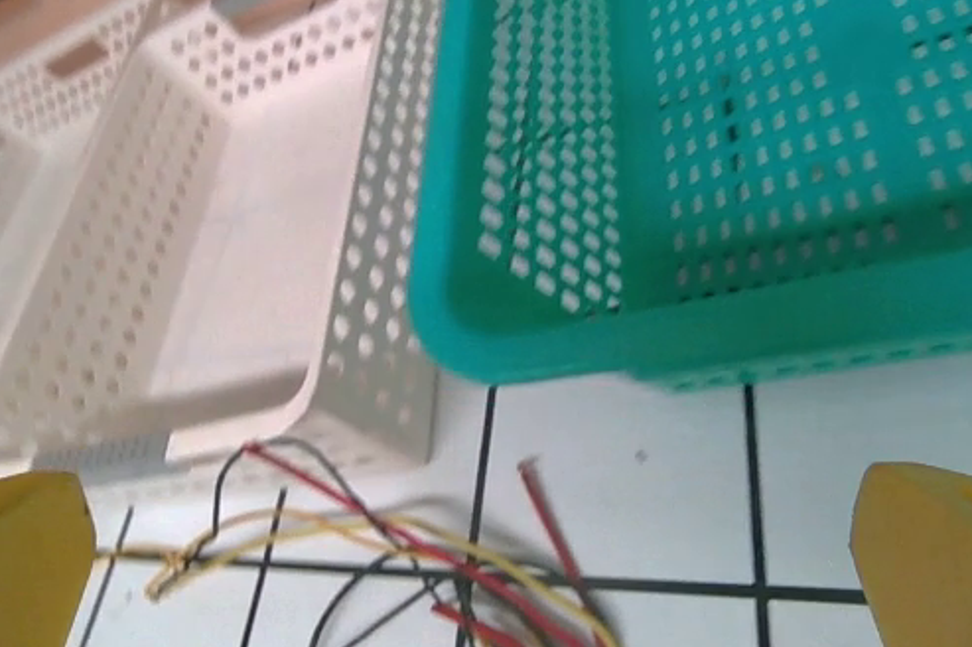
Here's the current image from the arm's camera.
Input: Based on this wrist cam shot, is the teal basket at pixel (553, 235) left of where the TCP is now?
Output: no
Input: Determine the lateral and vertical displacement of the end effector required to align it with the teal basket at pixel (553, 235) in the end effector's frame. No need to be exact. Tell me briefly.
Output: The gripper should go 1 inch right and 2 inches down.
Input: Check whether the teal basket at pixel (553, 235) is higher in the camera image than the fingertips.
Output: Yes.
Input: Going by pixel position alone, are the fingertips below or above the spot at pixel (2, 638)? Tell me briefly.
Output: The fingertips appear above the spot at pixel (2, 638) in the frame.
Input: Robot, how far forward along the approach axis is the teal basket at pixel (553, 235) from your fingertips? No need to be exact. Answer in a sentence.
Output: The remaining forward travel before the fingers are even with the teal basket at pixel (553, 235) is 7 inches.
